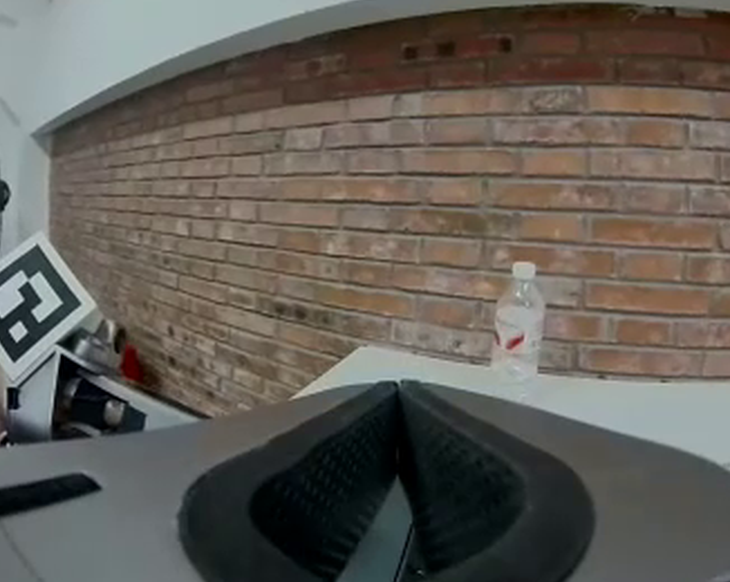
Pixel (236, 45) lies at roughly 66.2 centimetres from the camera.
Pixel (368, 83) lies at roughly 63.6 centimetres from the camera.
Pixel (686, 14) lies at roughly 32.3 centimetres from the camera.
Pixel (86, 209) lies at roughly 138.0 centimetres from the camera.
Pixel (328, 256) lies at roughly 76.5 centimetres from the camera.
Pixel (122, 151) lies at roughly 114.3 centimetres from the camera.
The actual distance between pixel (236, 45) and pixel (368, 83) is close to 35.8 centimetres.
